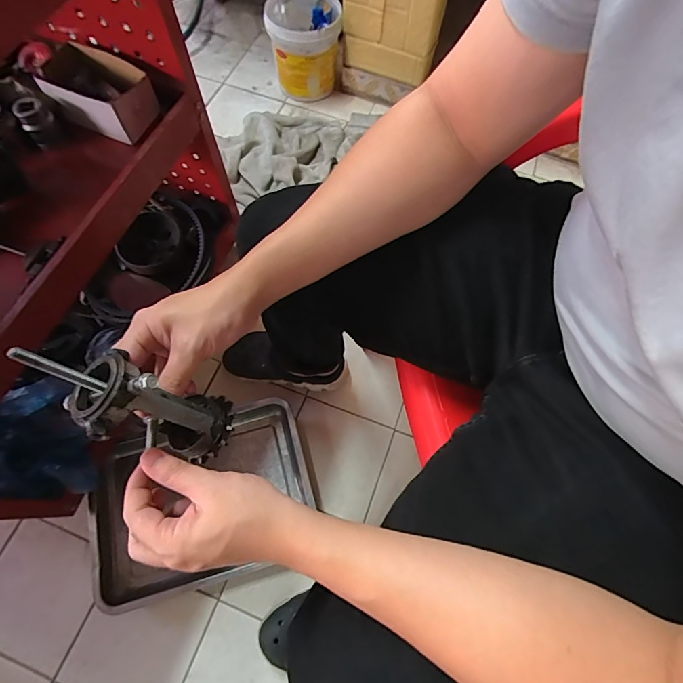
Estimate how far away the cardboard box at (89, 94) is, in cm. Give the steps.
Edge pixels: (43, 64), (155, 121)
Physical size across the view ≈ 19.1 cm
Size in pixels = √((155 − 43)² + (121 − 64)²) = 126 px
Focal length ≈ 410 px
Depth = focal length × physical size ÷ size in pixels = 410 × 19.1 ÷ 126 = 62.2 cm
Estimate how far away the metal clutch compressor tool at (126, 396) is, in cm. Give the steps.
Edge pixels: (8, 349), (220, 448)
Physical size across the view ≈ 16.3 cm
Size in pixels = √((220 − 8)² + (448 − 349)²) = 234 px
Depth = focal length × physical size ÷ size in pixels = 410 × 16.3 ÷ 234 = 28.6 cm
